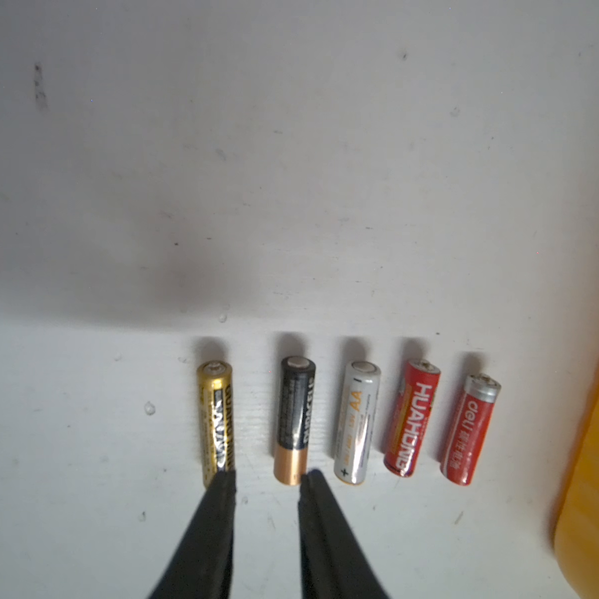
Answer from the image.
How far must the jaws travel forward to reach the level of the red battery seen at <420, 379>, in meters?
0.046 meters
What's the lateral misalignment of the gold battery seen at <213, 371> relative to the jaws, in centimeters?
2.1 centimeters left
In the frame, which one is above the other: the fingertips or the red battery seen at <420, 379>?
The red battery seen at <420, 379>
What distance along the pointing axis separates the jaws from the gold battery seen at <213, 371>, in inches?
1.4 inches
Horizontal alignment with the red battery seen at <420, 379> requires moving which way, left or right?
Right
